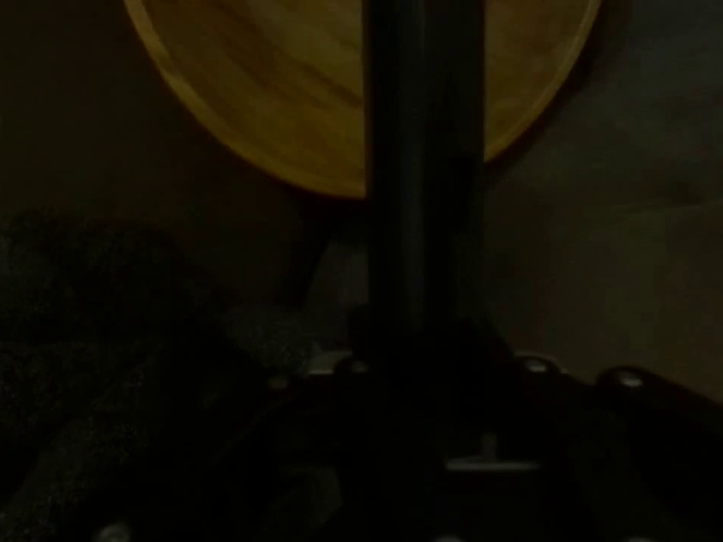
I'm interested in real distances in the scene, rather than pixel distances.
The vector from point (721, 416) to point (306, 101) has a length of 33.2 cm.
The nearer to the camera, of point (103, 197) and point (721, 416), is point (721, 416).
Measured from the camera, point (306, 101) is 38.9 cm away.
Measured from the camera, the farther of point (495, 116) and point (717, 197) is point (495, 116).
The distance between the camera and point (131, 151) comes out to 35.3 cm.
